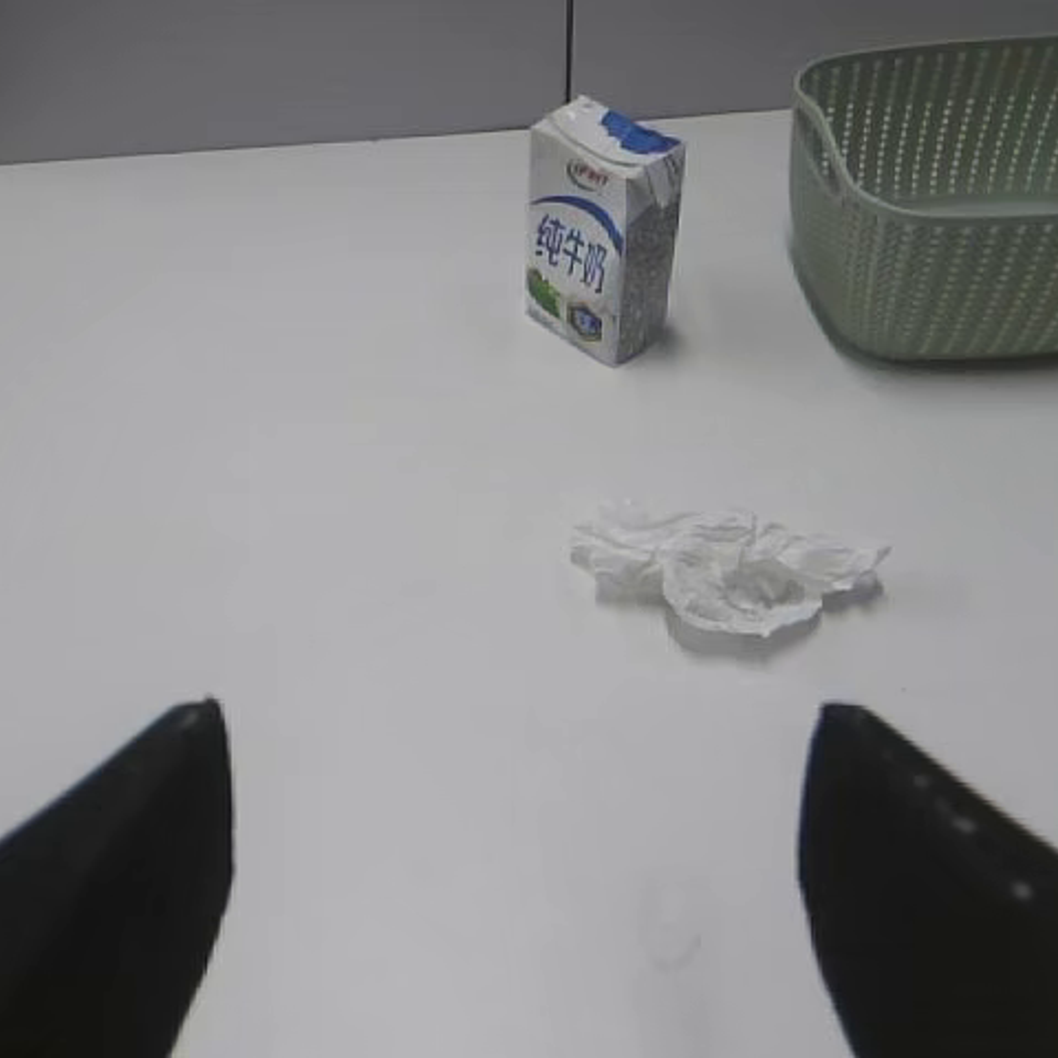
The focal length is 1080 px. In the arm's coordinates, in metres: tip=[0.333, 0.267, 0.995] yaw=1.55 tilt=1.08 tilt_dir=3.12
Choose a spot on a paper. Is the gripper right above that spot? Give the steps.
Paper: at (737, 574)
Where the gripper would land: below the picture
Gap right in the picture: about 0.094 m
Gap up in the picture: about 0.205 m
Picture right, in the arm's axes = (cos(yaw), sin(yaw)) = (cos(1.55), sin(1.55)) = (0.021, 1.000)
Picture up, in the arm's axes = (-sin(yaw), cos(yaw)) = (-1.000, 0.021)
Move = gap right * picture right + gap up * picture up = 0.094 * (0.021, 1.000) + 0.205 * (-1.000, 0.021) = (-0.203, 0.098) m
New position = tip + move = (0.333, 0.267) + (-0.203, 0.098) = (0.130, 0.365) m
Distance to move = sqrt((-0.203)^2 + 0.098^2) = 0.225 m
Lined up (within 0.02 m)? 0.225 >= 0.02, so no
